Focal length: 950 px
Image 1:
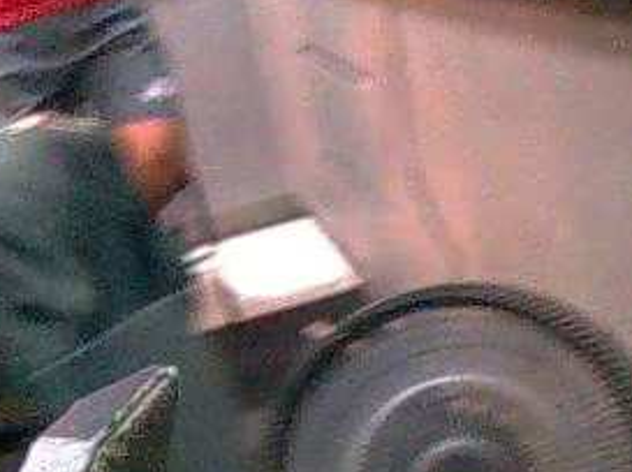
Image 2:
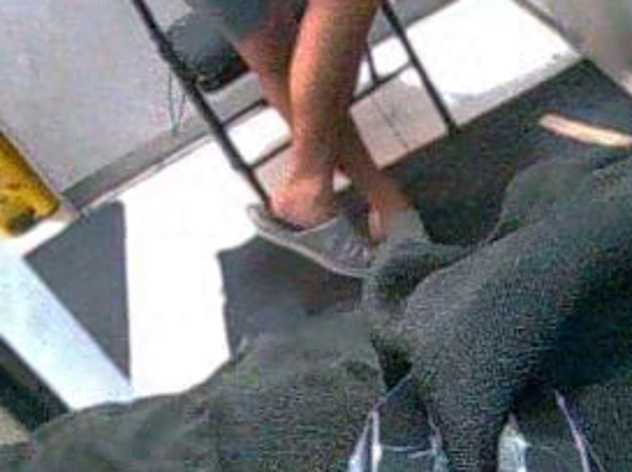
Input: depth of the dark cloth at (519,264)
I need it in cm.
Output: 11.4
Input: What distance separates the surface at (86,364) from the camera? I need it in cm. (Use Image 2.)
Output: 116.2
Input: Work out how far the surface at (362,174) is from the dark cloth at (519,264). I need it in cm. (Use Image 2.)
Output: 134.3
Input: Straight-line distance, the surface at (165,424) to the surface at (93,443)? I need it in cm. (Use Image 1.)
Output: 1.5
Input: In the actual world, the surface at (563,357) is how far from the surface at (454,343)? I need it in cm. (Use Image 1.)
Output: 7.4
